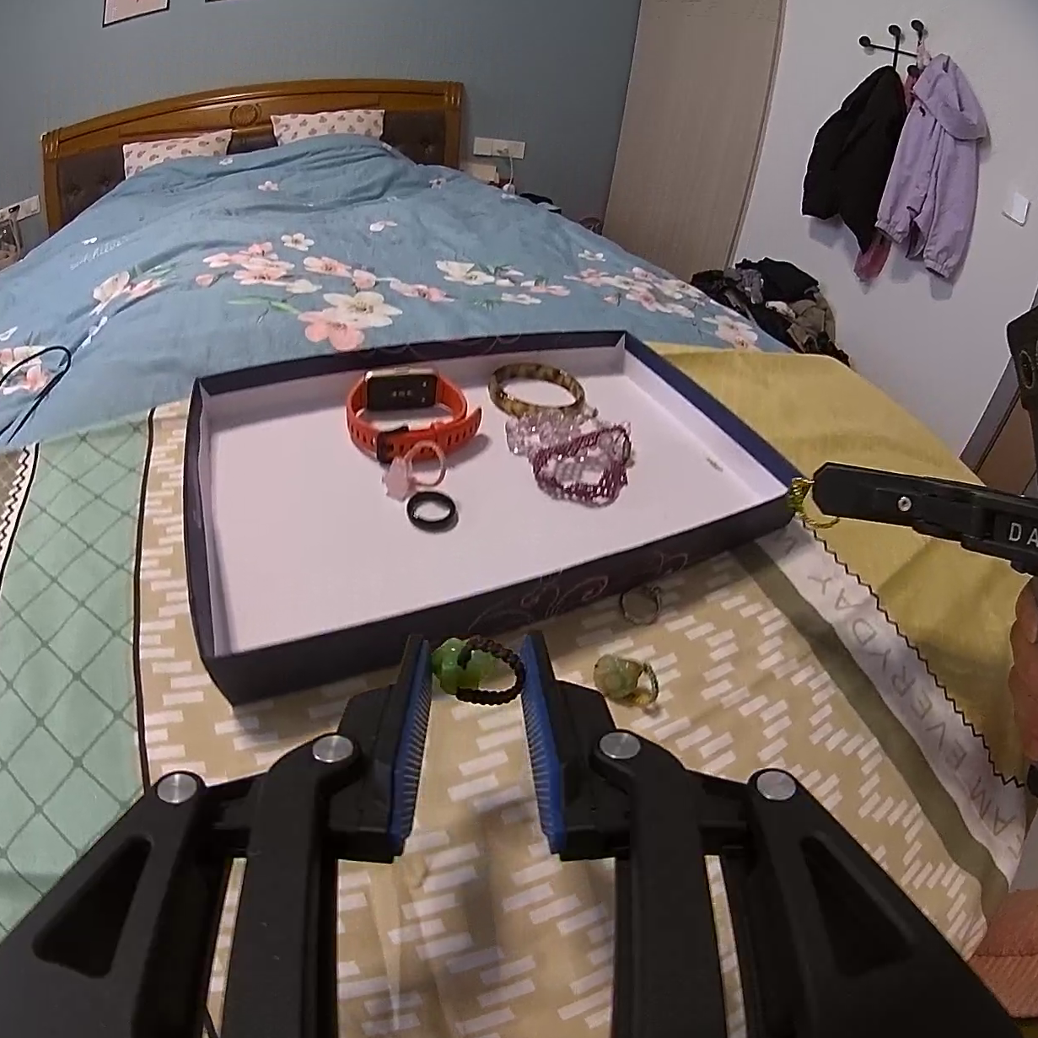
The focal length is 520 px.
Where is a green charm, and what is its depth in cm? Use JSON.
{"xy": [447, 670], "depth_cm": 12.0}
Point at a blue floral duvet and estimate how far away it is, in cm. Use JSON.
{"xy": [325, 244], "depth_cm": 81.2}
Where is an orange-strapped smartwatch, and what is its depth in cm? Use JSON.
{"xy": [400, 389], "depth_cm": 29.0}
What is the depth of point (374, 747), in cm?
8.3
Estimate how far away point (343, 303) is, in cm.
56.6
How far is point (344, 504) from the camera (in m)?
0.239
